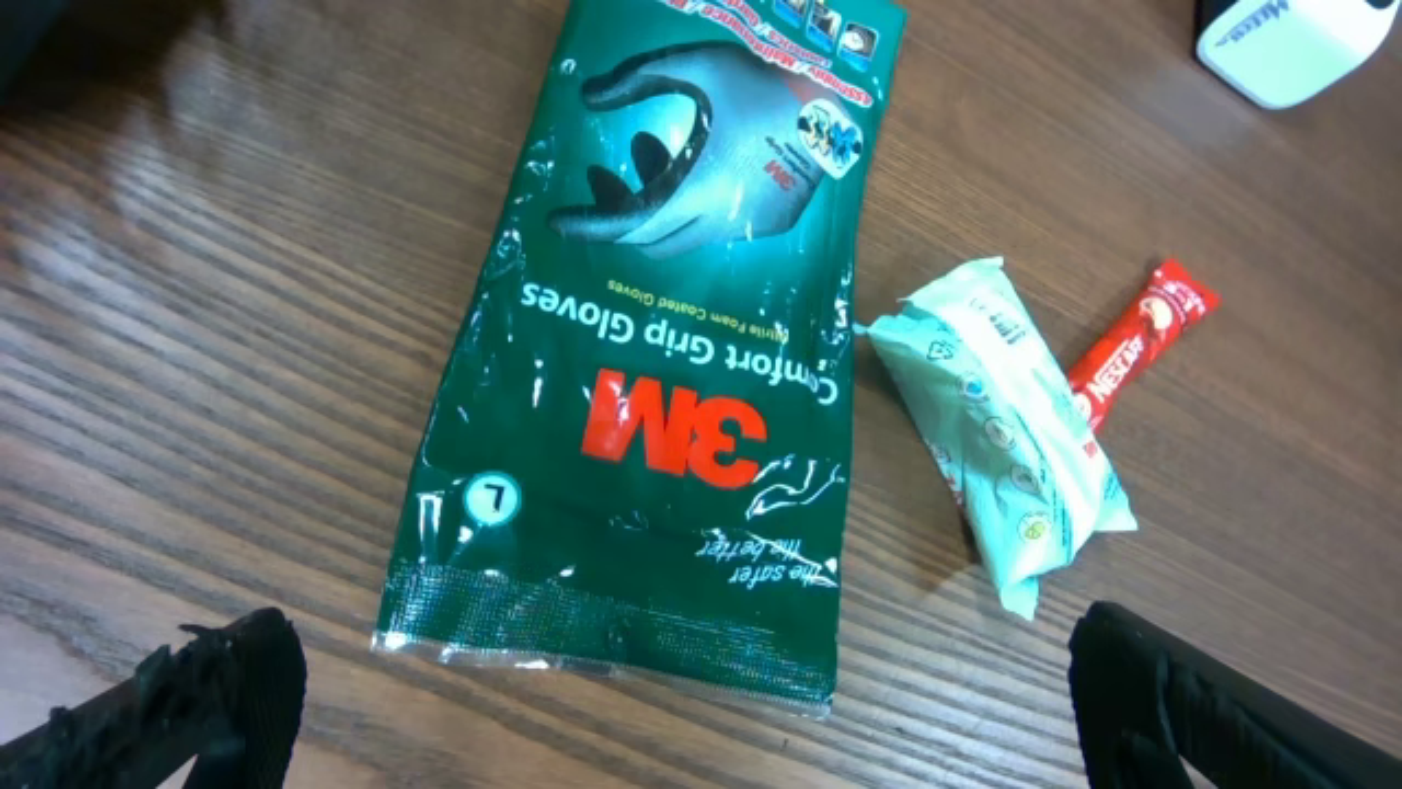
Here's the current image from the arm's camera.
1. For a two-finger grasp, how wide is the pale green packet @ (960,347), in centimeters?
Approximately 5 cm.
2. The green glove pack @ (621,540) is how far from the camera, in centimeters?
Approximately 21 cm.
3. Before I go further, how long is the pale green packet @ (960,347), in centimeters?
Approximately 11 cm.
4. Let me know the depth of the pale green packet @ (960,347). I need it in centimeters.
Approximately 26 cm.
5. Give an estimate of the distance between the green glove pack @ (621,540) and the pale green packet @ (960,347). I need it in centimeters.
Approximately 14 cm.
